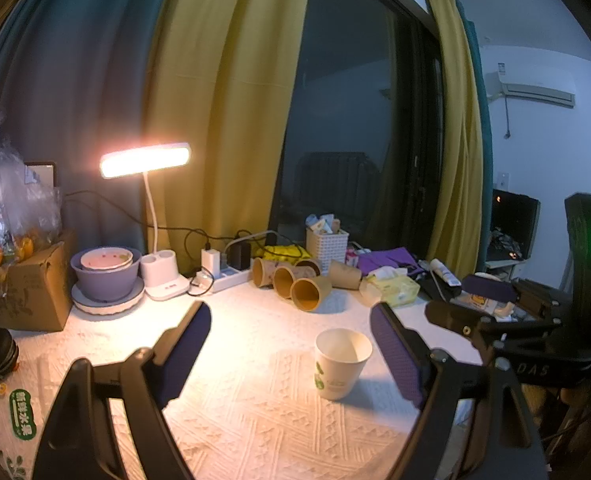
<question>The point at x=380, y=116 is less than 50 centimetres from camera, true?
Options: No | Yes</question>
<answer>No</answer>
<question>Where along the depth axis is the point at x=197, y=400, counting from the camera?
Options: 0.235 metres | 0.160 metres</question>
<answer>0.235 metres</answer>
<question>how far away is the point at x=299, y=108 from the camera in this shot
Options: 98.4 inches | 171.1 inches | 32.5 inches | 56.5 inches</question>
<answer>32.5 inches</answer>
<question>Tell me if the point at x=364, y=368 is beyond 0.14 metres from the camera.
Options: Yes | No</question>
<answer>Yes</answer>
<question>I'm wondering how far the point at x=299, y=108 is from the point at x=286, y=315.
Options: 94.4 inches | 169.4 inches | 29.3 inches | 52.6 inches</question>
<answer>29.3 inches</answer>
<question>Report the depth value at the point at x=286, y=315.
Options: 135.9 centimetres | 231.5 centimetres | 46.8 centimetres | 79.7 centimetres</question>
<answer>46.8 centimetres</answer>
